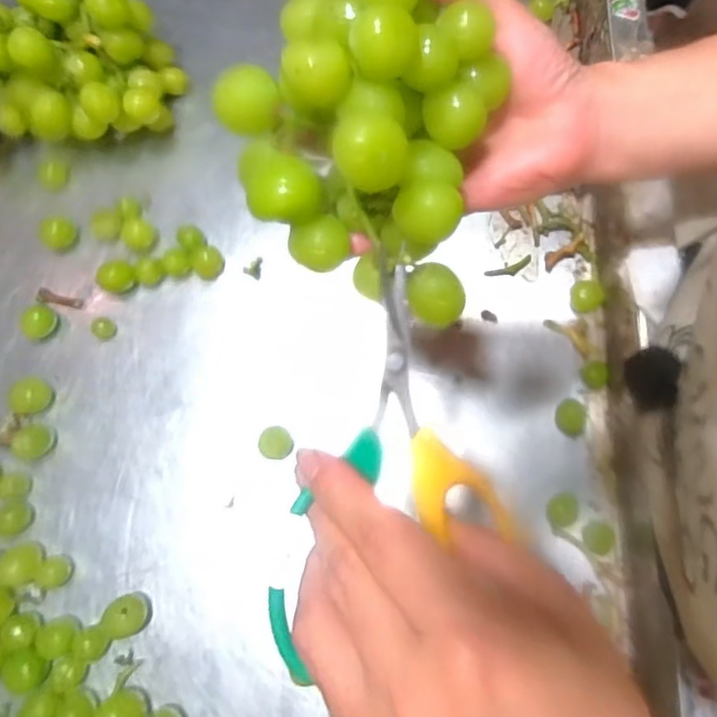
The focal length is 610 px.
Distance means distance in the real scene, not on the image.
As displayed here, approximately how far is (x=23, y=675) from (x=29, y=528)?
0.290 ft

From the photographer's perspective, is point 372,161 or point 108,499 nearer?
point 372,161

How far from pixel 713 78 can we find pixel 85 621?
0.495 meters

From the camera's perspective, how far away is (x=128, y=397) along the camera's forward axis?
504 millimetres

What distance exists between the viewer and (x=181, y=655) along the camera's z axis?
1.483 ft

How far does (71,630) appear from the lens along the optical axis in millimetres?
459

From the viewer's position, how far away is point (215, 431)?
48.3 centimetres

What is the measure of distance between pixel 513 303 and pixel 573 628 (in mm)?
308

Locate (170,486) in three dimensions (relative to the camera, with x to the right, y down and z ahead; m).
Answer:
(-0.129, 0.084, 0.479)

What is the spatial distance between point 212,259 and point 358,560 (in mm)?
352

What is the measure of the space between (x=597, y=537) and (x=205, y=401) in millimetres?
299

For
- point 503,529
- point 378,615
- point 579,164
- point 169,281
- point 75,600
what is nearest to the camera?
point 378,615

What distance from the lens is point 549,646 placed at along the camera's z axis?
0.590 ft

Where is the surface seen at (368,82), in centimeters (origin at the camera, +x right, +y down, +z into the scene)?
(0.4, -9.8, 20.3)

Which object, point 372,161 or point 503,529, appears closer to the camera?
point 372,161

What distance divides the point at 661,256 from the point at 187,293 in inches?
14.34

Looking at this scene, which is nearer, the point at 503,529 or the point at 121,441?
the point at 503,529

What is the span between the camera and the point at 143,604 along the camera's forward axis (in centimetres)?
46.0

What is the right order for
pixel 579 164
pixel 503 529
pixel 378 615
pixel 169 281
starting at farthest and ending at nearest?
pixel 169 281
pixel 579 164
pixel 503 529
pixel 378 615

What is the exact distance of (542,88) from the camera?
0.239m

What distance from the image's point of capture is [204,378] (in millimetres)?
499

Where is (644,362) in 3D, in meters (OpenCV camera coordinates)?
(0.158, 0.001, 0.322)

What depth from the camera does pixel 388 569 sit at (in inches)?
7.58
